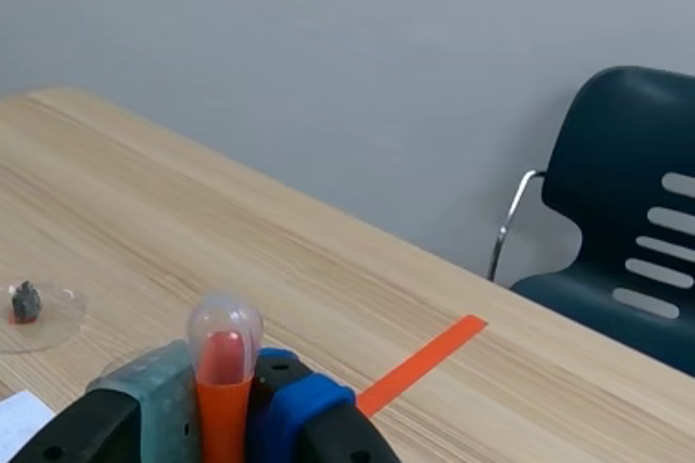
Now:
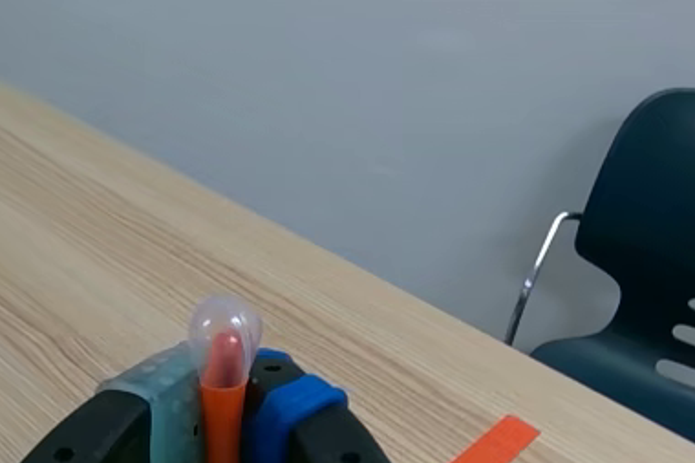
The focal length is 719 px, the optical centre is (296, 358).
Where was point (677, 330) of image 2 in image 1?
[629, 263]
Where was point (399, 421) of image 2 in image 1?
[400, 319]
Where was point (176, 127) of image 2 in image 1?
[213, 114]
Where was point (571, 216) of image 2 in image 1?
[537, 174]
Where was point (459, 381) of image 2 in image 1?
[438, 295]
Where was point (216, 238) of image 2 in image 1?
[270, 209]
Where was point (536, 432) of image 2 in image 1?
[486, 324]
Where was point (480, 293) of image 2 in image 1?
[469, 240]
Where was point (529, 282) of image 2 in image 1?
[504, 229]
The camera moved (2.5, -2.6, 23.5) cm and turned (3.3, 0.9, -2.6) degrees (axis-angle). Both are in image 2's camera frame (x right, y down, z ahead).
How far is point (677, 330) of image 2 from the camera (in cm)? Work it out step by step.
Same point in image 1: (629, 263)
Lens distortion: small
With the camera's turn undone = (629, 263) rotated by (-3.3, -0.9, 2.6) degrees = (617, 320)
Shift in x = 617 − 677 = -60 px
Pixels from centre = 617 − 296 = 321 px
Depth = (focal length × move right − pixels from centre × move ahead) / shift = (719 × 2.5 − 321 × 23.5) / (-60) = (1797.5 − 7543.5) / (-60) = -5746 / (-60) = 95.8 cm
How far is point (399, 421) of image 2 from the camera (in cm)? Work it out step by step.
Same point in image 1: (400, 319)
Lens distortion: small
With the camera's turn undone = (400, 319) rotated by (-3.3, -0.9, 2.6) degrees = (389, 365)
Shift in y = 365 − 421 = -56 px
Pixels from centre = 365 − 358 = 7 px
Depth = (focal length × move down − pixels from centre × move ahead) / shift = (719 × (-2.6) − 7 × 23.5) / (-56) = (-1869.4 − 164.5) / (-56) = -2033.9 / (-56) = 36.3 cm
